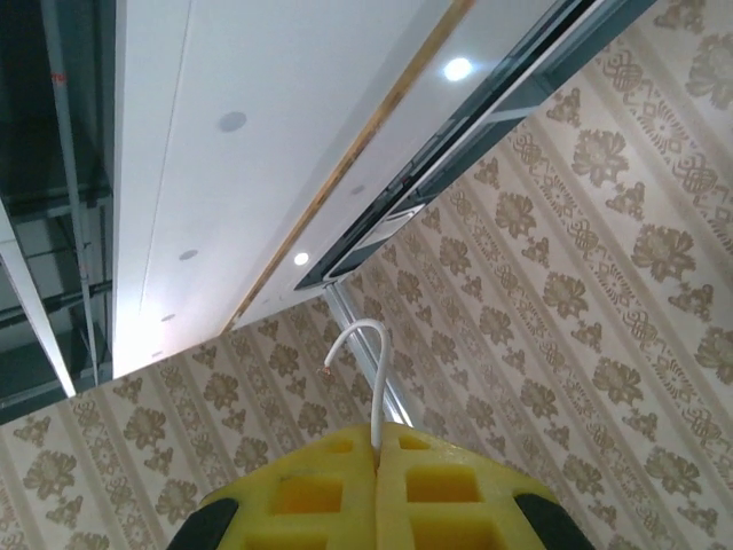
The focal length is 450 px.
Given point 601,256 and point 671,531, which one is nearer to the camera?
point 601,256

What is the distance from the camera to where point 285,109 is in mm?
2209

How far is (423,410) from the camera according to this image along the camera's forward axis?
3.153ft

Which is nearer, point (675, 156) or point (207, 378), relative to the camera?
point (675, 156)

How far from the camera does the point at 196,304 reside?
169.85 inches

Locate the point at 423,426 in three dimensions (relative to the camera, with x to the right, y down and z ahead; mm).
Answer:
(117, 333, 977)

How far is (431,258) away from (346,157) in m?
2.376

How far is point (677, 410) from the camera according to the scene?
0.559 m

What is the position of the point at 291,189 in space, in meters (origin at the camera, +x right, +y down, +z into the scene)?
(-0.544, -0.590, 3.107)

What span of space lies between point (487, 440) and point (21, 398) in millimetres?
4873

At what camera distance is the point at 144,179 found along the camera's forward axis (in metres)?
2.186

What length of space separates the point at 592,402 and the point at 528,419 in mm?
131

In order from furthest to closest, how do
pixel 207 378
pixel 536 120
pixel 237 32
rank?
1. pixel 237 32
2. pixel 207 378
3. pixel 536 120

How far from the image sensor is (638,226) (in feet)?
1.732

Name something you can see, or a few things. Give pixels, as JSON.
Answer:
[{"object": "thin white cable", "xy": [378, 379]}]

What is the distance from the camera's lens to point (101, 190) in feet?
8.819

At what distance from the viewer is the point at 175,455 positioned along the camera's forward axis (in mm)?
774

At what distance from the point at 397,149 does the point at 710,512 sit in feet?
10.154
